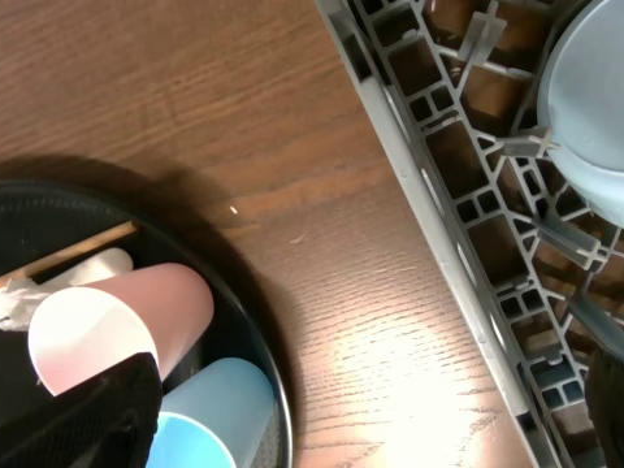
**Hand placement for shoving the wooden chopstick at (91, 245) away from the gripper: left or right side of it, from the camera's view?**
Right

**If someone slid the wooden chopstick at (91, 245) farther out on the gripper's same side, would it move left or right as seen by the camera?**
Left

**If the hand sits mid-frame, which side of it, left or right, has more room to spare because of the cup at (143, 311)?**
Right

